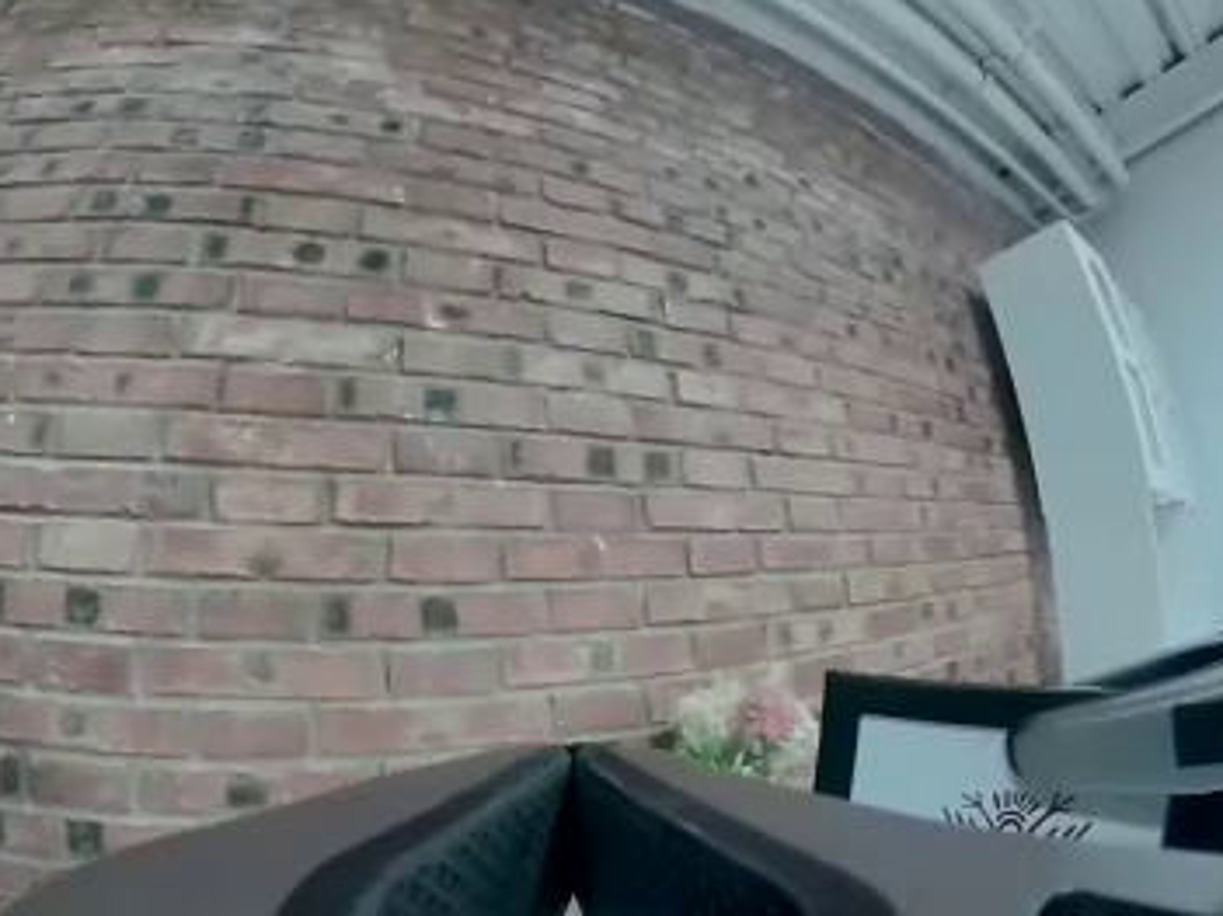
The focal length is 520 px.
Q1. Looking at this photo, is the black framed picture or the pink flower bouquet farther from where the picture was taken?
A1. pink flower bouquet

